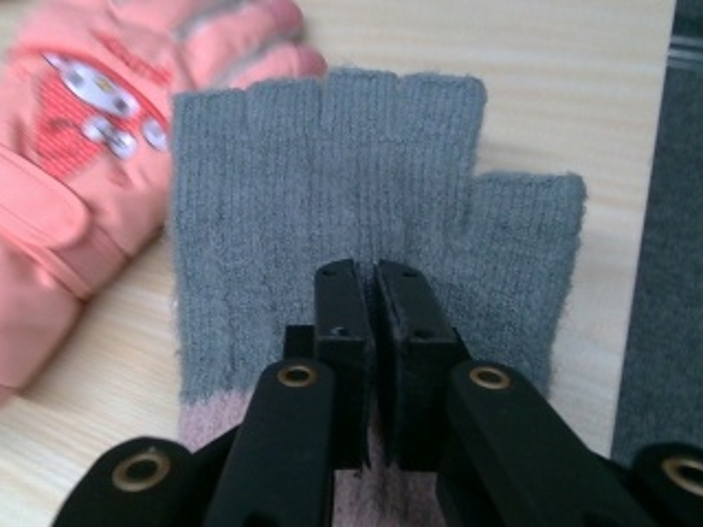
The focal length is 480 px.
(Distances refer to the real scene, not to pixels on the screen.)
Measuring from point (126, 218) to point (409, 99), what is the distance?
10.1 cm

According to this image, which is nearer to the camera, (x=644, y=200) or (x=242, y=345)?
(x=242, y=345)

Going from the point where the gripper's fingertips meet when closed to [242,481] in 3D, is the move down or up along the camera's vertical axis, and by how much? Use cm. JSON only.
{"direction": "down", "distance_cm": 1.7}

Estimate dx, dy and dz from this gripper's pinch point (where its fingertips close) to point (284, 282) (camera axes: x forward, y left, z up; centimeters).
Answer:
(1.1, 1.8, 0.2)

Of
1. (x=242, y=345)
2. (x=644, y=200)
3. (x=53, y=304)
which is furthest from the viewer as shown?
(x=644, y=200)

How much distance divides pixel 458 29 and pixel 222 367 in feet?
0.608

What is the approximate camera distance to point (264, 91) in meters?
0.134

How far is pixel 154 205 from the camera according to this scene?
164mm

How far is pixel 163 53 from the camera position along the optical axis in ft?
0.578

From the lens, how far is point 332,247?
0.123 metres

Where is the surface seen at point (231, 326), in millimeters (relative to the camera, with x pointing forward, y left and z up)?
(125, 32, -17)

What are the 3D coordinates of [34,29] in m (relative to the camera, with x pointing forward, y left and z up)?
(0.171, 0.120, 0.088)

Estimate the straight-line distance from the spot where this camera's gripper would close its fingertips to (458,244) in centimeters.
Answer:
2.9

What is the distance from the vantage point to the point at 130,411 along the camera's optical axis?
0.155m

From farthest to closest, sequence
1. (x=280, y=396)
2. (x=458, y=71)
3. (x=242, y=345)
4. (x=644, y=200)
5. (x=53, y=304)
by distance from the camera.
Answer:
(x=458, y=71)
(x=644, y=200)
(x=53, y=304)
(x=242, y=345)
(x=280, y=396)

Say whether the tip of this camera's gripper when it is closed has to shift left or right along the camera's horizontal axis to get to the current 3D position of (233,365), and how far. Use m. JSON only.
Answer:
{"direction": "left", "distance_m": 0.032}

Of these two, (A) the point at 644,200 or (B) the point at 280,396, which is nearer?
(B) the point at 280,396

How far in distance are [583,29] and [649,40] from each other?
0.026 meters

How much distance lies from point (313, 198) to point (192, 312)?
0.045 m

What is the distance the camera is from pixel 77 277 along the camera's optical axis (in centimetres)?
15.2

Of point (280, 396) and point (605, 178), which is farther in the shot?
point (605, 178)

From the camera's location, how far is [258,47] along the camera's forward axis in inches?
7.71

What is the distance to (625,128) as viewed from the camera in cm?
19.1

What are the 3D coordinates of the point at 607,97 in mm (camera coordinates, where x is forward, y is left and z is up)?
(198, -102, 66)

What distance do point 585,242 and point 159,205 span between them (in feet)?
0.494

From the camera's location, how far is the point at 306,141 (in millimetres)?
130

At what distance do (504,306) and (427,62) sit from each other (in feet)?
0.462
